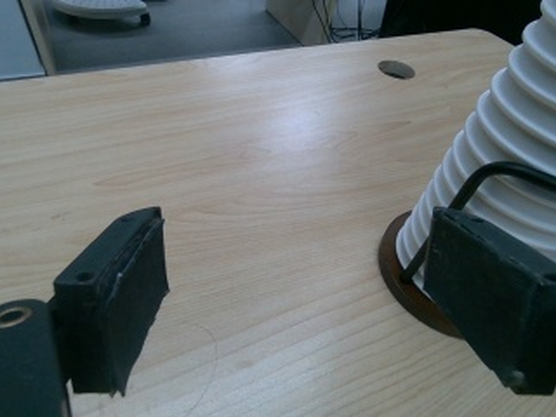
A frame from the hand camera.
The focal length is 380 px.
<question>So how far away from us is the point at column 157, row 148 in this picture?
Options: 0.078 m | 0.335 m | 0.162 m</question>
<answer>0.335 m</answer>
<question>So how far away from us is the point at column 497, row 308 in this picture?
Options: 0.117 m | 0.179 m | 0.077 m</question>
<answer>0.077 m</answer>
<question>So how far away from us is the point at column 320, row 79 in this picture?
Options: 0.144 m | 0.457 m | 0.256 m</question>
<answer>0.457 m</answer>
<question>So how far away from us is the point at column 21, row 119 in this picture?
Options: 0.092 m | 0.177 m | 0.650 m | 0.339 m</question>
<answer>0.339 m</answer>
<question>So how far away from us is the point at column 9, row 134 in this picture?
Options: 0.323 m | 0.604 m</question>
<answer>0.323 m</answer>
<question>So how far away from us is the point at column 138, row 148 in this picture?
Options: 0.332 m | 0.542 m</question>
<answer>0.332 m</answer>
